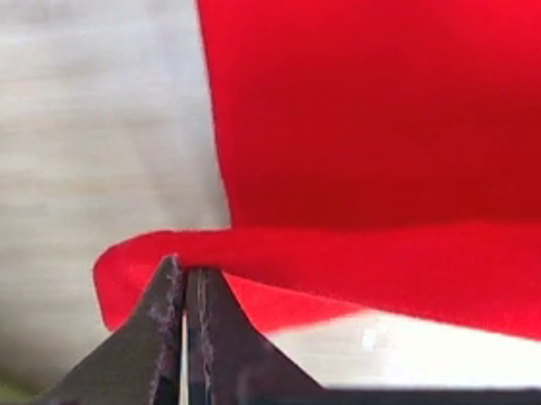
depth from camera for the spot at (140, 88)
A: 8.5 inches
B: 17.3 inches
A: 8.5 inches
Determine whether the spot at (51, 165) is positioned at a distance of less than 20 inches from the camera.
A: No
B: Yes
B: Yes
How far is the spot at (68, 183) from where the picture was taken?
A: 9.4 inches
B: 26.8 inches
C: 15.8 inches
A: 9.4 inches
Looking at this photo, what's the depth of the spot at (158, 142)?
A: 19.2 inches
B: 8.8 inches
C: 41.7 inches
B: 8.8 inches
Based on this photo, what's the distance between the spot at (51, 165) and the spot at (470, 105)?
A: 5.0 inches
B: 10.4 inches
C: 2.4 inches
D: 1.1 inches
A: 5.0 inches
